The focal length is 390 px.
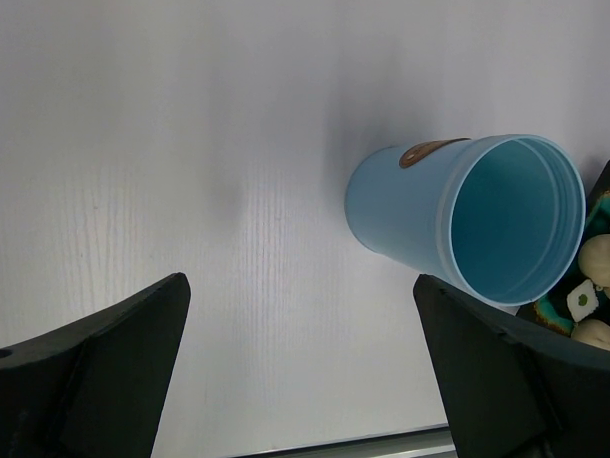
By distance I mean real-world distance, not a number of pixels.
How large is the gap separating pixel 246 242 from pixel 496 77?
0.30 meters

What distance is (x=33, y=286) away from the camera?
304 mm

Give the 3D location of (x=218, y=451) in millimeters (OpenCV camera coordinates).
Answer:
(-83, 212, 367)

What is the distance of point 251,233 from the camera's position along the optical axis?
34.5 centimetres

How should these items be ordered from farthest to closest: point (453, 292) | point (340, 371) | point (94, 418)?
point (340, 371)
point (453, 292)
point (94, 418)

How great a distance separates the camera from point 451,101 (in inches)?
15.00

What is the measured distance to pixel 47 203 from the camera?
0.30m

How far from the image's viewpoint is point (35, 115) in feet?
0.94

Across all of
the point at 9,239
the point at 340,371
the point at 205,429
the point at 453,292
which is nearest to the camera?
the point at 453,292

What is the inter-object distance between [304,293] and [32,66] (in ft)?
0.92

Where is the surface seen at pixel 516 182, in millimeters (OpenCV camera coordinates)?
(159, -35, 290)

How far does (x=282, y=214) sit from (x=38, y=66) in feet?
0.70

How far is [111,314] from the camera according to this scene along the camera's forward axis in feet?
0.33

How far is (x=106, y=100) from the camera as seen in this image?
0.30m

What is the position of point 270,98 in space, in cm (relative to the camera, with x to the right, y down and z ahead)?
(-2.9, -11.1, 33.3)

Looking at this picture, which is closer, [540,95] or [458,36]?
[458,36]

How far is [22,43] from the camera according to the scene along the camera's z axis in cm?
27.9

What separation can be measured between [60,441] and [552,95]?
0.50 meters

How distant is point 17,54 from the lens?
0.28 metres

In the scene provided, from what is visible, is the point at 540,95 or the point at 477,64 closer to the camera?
the point at 477,64

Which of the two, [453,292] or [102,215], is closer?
[453,292]

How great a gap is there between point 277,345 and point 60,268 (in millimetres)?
195

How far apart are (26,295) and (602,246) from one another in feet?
1.82
